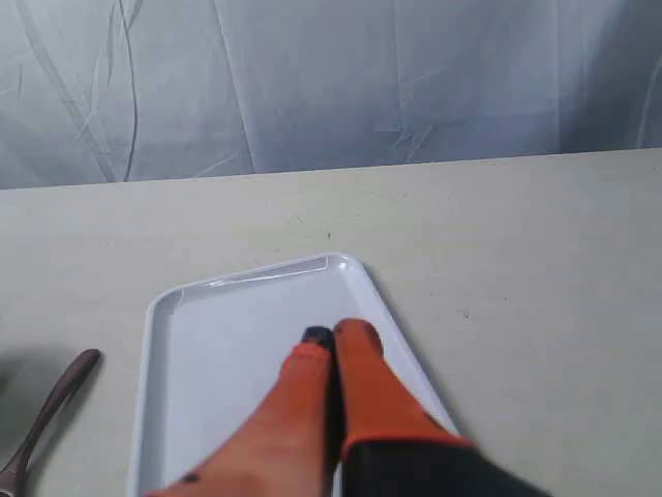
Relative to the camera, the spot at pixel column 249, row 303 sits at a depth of forty-six centimetres.
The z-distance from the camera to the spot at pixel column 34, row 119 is eighty-six centimetres.
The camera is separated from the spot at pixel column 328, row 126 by eighty-one centimetres.
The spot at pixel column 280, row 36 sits seventy-five centimetres from the camera.
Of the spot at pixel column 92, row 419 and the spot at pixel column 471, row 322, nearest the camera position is the spot at pixel column 92, row 419.
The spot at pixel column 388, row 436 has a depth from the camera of seven centimetres.
